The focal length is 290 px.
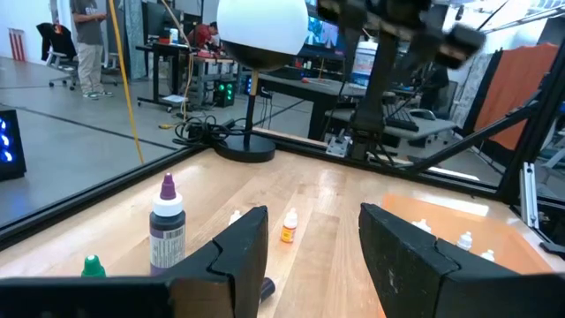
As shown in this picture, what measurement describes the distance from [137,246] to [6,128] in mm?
2404

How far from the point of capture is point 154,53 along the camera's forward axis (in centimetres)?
404.2

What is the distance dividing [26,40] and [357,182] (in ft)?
21.369

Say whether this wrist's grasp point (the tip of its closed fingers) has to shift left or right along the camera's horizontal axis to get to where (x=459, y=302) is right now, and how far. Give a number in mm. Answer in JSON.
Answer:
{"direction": "right", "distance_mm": 23}

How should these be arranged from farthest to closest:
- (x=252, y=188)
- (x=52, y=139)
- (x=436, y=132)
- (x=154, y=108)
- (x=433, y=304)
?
(x=154, y=108), (x=52, y=139), (x=436, y=132), (x=252, y=188), (x=433, y=304)

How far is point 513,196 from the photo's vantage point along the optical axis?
0.667 metres

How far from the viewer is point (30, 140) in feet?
8.910

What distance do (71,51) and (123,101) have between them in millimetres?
1205

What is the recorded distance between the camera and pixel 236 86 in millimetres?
5021

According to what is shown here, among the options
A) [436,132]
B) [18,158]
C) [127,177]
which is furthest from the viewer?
[18,158]

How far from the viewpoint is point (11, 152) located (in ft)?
6.635

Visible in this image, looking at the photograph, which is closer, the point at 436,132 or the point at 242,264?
the point at 242,264

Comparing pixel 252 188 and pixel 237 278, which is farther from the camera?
pixel 252 188

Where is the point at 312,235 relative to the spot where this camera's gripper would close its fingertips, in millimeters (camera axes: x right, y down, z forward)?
(30, 90, 319)

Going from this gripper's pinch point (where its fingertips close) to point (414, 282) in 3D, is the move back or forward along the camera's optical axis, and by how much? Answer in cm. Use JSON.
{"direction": "back", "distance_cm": 4.2}

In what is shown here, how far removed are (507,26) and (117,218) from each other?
516.3 centimetres

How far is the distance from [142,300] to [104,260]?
0.352 meters

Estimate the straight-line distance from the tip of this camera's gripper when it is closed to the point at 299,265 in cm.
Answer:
27.7

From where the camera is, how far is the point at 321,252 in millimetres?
395

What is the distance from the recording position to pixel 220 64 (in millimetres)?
4656

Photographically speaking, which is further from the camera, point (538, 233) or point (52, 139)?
point (52, 139)

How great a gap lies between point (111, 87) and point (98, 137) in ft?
8.900

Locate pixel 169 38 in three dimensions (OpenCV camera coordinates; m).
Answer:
(-1.692, -1.805, 4.142)

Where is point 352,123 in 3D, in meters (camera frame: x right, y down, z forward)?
(0.170, -0.098, 0.720)

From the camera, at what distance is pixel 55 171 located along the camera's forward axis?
2.230m

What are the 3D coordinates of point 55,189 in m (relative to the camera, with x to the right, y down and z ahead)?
(-1.628, 0.193, 2.003)

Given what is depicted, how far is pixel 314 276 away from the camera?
0.347m
